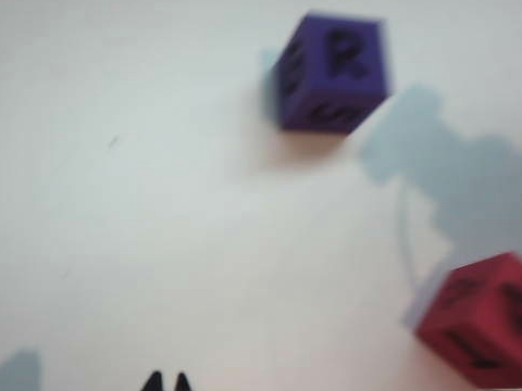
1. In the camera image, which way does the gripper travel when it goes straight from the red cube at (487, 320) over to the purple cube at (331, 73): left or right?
left
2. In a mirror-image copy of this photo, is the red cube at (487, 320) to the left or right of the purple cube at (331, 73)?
left
